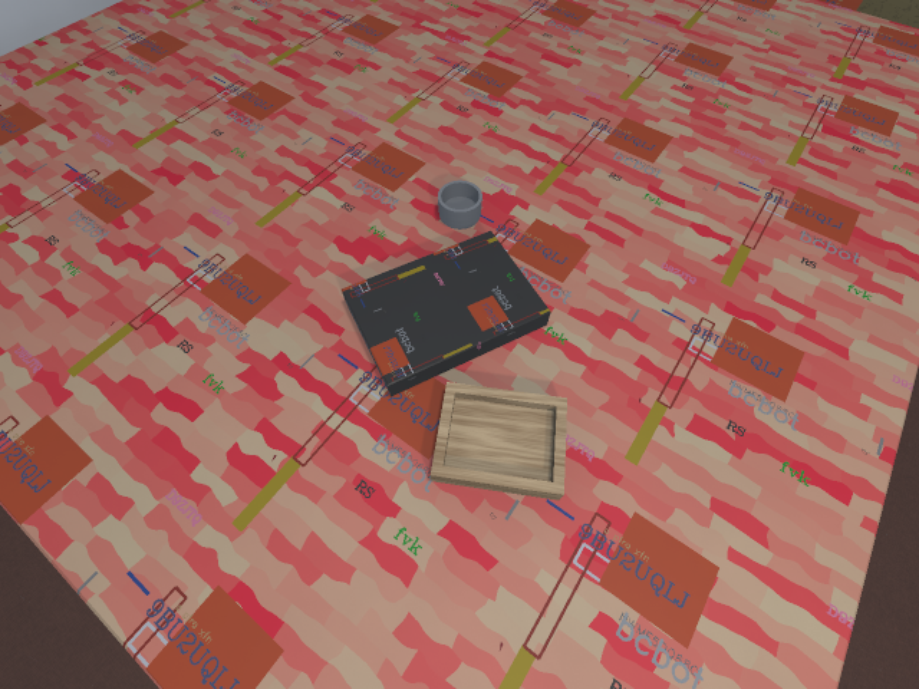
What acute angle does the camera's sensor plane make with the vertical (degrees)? 60°
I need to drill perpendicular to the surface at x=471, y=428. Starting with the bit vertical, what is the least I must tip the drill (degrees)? 0°
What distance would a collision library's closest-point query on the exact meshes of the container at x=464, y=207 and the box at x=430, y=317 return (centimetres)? 2.3 centimetres
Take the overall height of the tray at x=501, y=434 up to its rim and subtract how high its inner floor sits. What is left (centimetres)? 0.8 centimetres
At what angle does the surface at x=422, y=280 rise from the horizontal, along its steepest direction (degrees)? 0°
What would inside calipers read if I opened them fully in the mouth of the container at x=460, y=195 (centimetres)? 2.9 centimetres
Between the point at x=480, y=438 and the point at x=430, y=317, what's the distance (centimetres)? 8.3 centimetres
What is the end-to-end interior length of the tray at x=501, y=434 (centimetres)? 6.0 centimetres
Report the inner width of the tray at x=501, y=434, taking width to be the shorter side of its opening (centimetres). 4.4 centimetres
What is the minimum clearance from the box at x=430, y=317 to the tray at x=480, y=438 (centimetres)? 1.2 centimetres
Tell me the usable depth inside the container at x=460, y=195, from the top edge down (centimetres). 1.4 centimetres
